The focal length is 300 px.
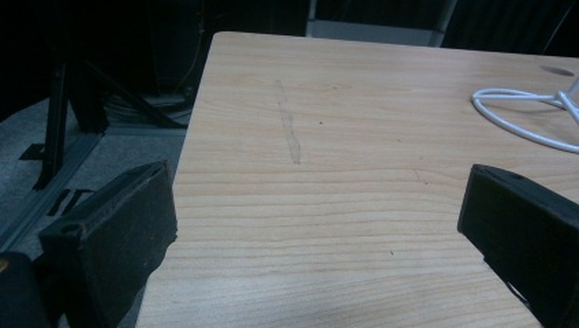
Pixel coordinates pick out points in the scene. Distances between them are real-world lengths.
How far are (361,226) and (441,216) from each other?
56 millimetres

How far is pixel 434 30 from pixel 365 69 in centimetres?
153.8

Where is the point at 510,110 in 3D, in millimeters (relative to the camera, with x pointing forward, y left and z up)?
(333, -250, 62)

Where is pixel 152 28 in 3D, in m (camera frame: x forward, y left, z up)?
(1.338, 0.625, 0.619)

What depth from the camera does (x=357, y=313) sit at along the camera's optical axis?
13.2cm

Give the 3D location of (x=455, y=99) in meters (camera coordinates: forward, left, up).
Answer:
(0.345, -0.194, 0.076)

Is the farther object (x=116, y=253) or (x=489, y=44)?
(x=489, y=44)

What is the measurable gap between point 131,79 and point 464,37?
5.741ft

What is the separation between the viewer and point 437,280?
149mm

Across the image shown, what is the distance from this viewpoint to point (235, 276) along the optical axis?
0.140 metres

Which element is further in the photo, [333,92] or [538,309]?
[333,92]

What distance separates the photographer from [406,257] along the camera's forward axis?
0.520 feet

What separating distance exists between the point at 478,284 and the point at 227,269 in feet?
0.415

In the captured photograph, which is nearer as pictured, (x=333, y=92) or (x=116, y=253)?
(x=116, y=253)

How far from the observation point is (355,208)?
0.606 ft

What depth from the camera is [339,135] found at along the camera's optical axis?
253 mm

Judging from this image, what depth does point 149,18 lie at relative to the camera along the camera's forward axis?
1315mm

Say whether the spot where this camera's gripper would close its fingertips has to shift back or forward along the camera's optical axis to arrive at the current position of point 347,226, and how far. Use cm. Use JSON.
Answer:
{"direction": "forward", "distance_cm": 5.9}

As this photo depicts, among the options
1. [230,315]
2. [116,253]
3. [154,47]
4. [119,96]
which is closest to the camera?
[116,253]

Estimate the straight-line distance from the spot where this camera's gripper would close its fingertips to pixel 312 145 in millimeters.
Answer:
126

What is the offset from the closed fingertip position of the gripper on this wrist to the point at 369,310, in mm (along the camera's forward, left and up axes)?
(20, -26, -59)

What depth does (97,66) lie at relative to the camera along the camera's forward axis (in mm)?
1167

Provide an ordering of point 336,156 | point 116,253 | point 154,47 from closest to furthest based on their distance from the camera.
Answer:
point 116,253
point 336,156
point 154,47

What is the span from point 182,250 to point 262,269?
42 mm

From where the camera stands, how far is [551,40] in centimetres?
163.2

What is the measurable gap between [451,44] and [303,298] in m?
1.877

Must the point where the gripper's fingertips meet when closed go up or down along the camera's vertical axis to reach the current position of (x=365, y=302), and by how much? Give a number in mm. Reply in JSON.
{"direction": "down", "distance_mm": 56}
